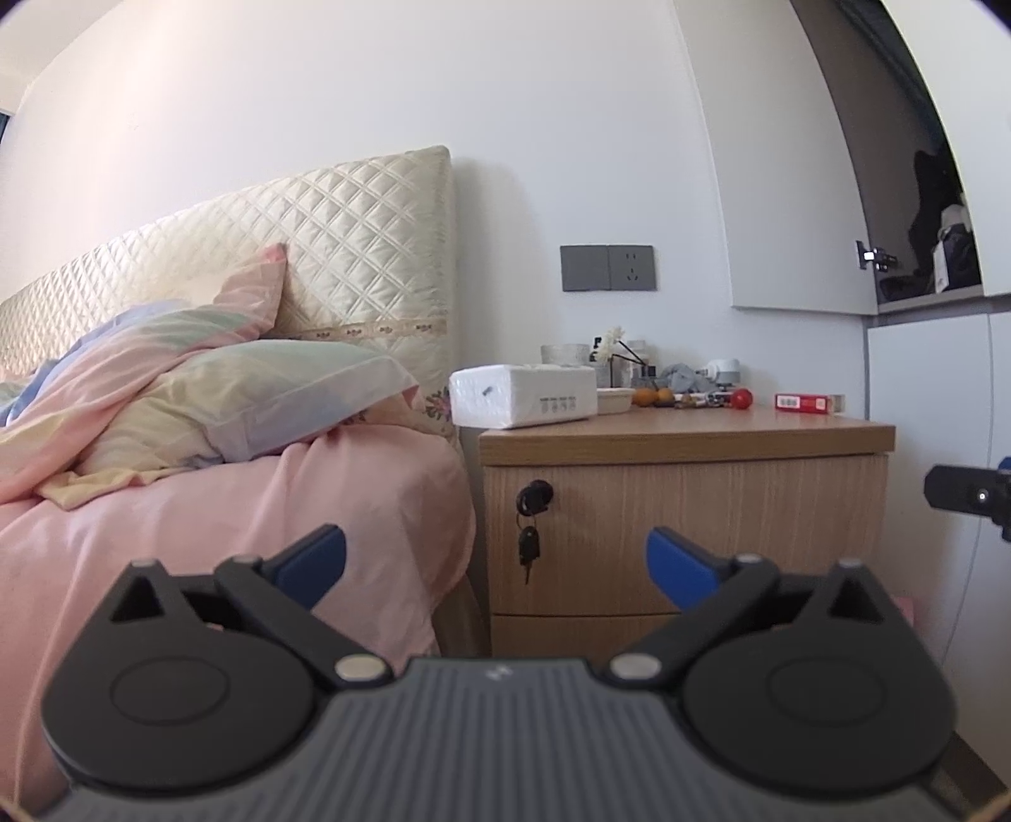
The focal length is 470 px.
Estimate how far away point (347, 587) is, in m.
0.281
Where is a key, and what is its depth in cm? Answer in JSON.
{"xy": [528, 544], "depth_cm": 36.0}
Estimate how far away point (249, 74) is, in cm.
80.9
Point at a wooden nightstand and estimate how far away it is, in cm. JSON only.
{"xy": [683, 437], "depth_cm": 35.4}
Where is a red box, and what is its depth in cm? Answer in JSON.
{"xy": [809, 402], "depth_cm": 47.3}
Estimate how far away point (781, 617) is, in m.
0.080
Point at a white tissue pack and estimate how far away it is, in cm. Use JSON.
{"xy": [525, 396], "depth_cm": 41.9}
